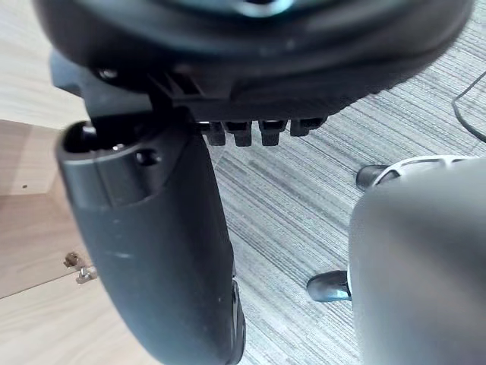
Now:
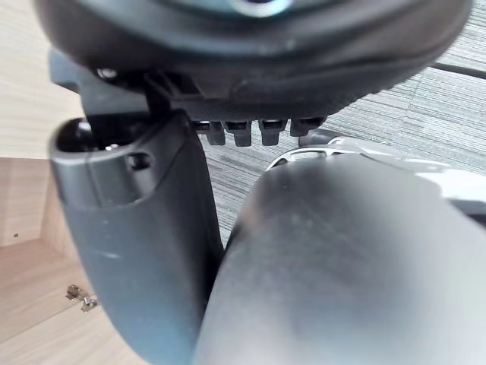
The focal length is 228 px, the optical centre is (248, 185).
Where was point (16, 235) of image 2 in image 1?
[25, 186]
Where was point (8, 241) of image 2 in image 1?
[16, 191]
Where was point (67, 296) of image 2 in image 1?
[65, 263]
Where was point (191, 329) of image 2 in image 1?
moved
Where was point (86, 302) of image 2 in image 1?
[82, 273]
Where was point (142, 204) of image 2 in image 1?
moved
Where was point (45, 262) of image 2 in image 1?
[49, 222]
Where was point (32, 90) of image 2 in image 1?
hidden
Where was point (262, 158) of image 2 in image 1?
[292, 172]
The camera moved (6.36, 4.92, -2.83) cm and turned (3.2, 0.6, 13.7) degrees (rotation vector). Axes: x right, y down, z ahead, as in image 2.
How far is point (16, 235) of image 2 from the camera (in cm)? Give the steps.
In image 1: (25, 186)
Lens distortion: small
Corrected for the turn = (25, 186) rotated by (-3.2, -0.6, -13.7) degrees = (27, 253)
Parallax in y = 253 - 235 = 18 px
Pixels from centre = 253 - 185 = 68 px
Depth = (focal length × move down - pixels from centre × move ahead) / parallax = (228 × 4.92 - 68 × (-2.83)) / 18 = (1121.76 - (-192.44)) / 18 = 1314.2 / 18 = 73.0 cm
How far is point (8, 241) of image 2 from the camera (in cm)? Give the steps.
In image 1: (16, 191)
Lens distortion: too large to triangulate
Depth by eye ≈ 69.5 cm
